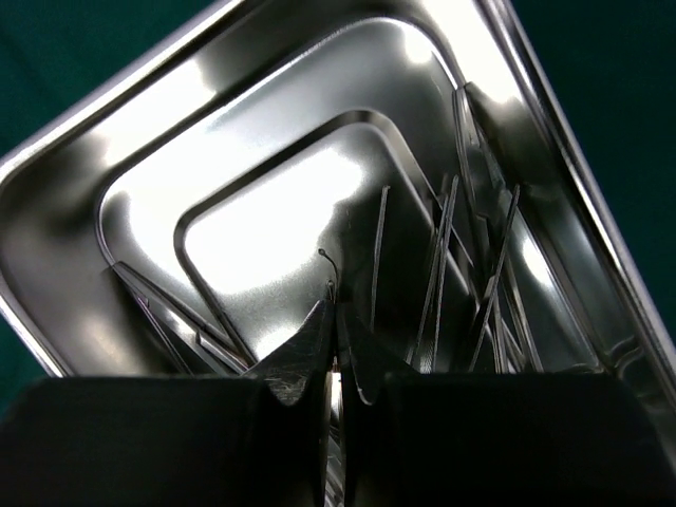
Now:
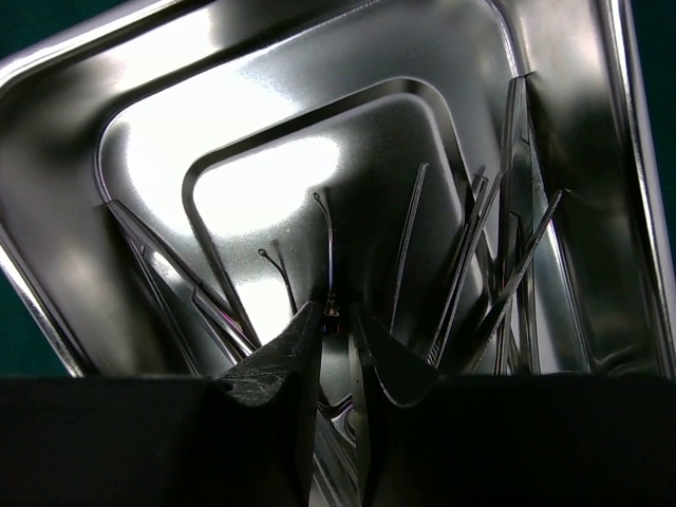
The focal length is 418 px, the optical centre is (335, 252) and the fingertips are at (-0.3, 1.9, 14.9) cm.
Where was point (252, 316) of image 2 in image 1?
[254, 350]
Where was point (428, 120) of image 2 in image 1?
[383, 144]
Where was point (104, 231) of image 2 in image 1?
[112, 292]
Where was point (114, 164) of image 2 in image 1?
[116, 229]
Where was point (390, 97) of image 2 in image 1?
[344, 129]
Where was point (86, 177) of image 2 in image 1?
[89, 246]
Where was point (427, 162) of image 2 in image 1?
[388, 184]
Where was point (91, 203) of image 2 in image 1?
[97, 268]
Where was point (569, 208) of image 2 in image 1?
[537, 202]
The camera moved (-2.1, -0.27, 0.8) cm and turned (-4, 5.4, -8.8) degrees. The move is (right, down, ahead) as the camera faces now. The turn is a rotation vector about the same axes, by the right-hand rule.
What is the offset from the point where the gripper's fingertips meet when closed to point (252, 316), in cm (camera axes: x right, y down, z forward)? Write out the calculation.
Same point in image 1: (254, 350)
Lens distortion: small
Without the rotation = (254, 350) rotated by (4, -5.4, 8.8) degrees = (202, 305)
Shift in x = 202 - 252 = -50 px
Pixels from centre = 202 - 335 = -133 px
Depth = (focal length * move right - pixels from centre * move ahead) / shift = (418 * (-2.1) - (-133) * 0.8) / (-50) = (-877.8 - (-106.4)) / (-50) = -771.4 / (-50) = 15.4 cm
Right of the camera = (x - centre x) * depth / focal length = (252 - 335) * 15.4 / 418 = -3.1 cm
Down from the camera = (y - centre y) * depth / focal length = (316 - 252) * 15.4 / 418 = 2.4 cm
From the fingertips = (right, down, depth) - fingertips = (-3.1, 2.4, 15.4) - (-0.3, 1.9, 14.9) = (-2.8, 0.5, 0.5) cm
Between the fingers? maybe
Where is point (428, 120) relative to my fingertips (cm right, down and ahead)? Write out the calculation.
Same point in image 1: (383, 144)
Lens distortion: small
Without the rotation = (383, 144) rotated by (4, -5.4, 8.8) degrees = (362, 119)
Shift in x = 362 - 428 = -66 px
Pixels from centre = 362 - 335 = 27 px
Depth = (focal length * move right - pixels from centre * move ahead) / shift = (418 * (-2.1) - 27 * 0.8) / (-66) = (-877.8 - 21.6) / (-66) = -899.4 / (-66) = 13.6 cm
Right of the camera = (x - centre x) * depth / focal length = (428 - 335) * 13.6 / 418 = 3.0 cm
Down from the camera = (y - centre y) * depth / focal length = (120 - 252) * 13.6 / 418 = -4.3 cm
From the fingertips = (right, down, depth) - fingertips = (3.0, -4.3, 13.6) - (-0.3, 1.9, 14.9) = (3.3, -6.2, -1.3) cm
Between the fingers? no
